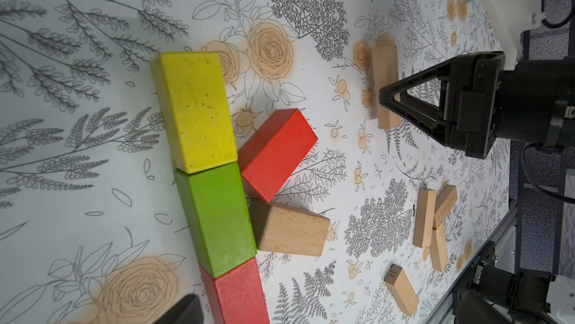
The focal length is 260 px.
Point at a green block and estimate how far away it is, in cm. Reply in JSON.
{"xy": [211, 190], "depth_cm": 15.1}
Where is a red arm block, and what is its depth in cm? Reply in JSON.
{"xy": [273, 151], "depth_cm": 17.6}
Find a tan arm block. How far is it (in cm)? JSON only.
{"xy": [425, 200], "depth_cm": 36.0}
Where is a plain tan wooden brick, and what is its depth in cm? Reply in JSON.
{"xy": [289, 229], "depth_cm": 19.0}
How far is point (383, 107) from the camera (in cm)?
27.1
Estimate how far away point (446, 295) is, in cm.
46.4
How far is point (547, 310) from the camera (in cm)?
43.1
